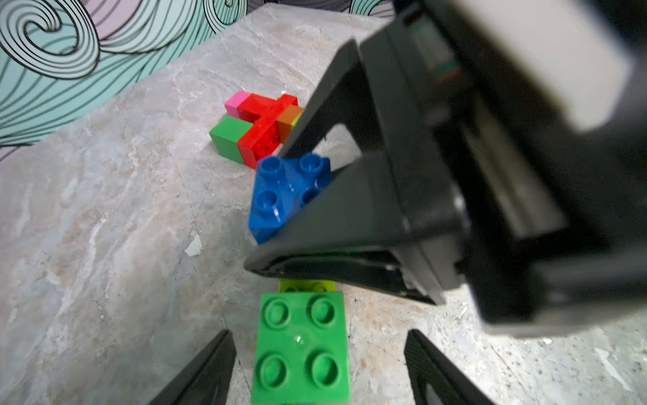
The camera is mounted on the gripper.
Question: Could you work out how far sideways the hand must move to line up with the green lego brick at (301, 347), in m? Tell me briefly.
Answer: Looks like 0.007m left.

